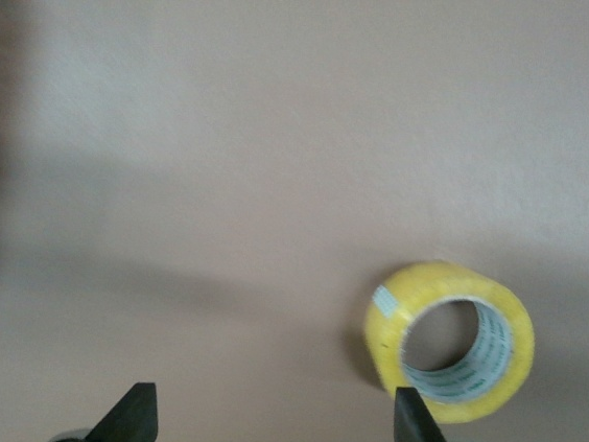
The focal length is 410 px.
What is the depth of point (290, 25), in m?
0.28
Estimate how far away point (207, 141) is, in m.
0.29
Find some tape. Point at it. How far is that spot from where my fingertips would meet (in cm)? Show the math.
Where the fingertips would meet: pixel (276, 408), depth: about 16.4 cm
Tape: pixel (462, 392), depth: about 29.3 cm
Ahead = object depth - fingertip depth = 29.3 - 16.4 = 12.9 cm
Right of the fingertips: about 12.7 cm
Down from the fingertips: about 3.8 cm
Total distance = sqrt(ahead^2 + right^2 + down^2) = sqrt(12.9^2 + 12.7^2 + 3.8^2) = 18.5 cm
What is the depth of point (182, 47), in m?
0.28
